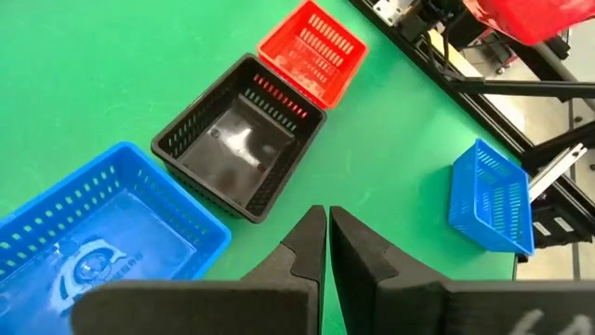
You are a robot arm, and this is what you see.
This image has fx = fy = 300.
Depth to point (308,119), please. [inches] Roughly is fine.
Estimated at 14 inches.
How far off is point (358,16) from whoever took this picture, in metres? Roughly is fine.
0.55 metres or so.
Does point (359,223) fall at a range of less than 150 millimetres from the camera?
yes
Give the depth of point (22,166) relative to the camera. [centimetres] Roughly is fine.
24 centimetres.
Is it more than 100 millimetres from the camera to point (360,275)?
no
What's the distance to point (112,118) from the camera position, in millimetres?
289 millimetres or so.
